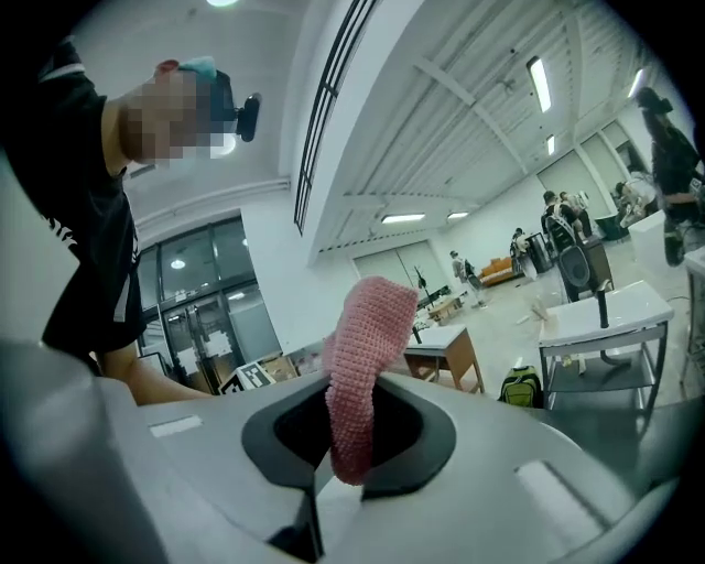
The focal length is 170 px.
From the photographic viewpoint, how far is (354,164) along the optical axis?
1819 mm

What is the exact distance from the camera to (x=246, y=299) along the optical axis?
348.3 cm

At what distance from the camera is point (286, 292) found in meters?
3.636

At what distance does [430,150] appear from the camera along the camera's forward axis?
187.6 centimetres

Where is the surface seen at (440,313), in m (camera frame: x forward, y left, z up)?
(3.925, -2.250, -0.670)

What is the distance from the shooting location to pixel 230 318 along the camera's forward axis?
3238 millimetres

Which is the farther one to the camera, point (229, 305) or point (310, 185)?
point (229, 305)

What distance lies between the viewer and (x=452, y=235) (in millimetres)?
5982

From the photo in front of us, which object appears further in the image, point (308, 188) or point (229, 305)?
point (229, 305)

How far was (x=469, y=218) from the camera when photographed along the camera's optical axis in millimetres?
5152

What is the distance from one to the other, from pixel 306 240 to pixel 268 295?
4.887 ft

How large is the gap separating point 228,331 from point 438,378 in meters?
4.039

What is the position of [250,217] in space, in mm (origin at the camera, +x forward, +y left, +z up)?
(3662, 2548, 1759)

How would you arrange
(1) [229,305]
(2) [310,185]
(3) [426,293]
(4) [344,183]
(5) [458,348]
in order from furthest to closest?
(3) [426,293] → (1) [229,305] → (2) [310,185] → (4) [344,183] → (5) [458,348]

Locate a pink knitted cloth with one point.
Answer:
[369,329]

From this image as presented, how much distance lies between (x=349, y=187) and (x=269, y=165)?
295.0 cm

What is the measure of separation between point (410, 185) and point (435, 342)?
271.4 cm

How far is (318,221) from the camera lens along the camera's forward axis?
2.368 m
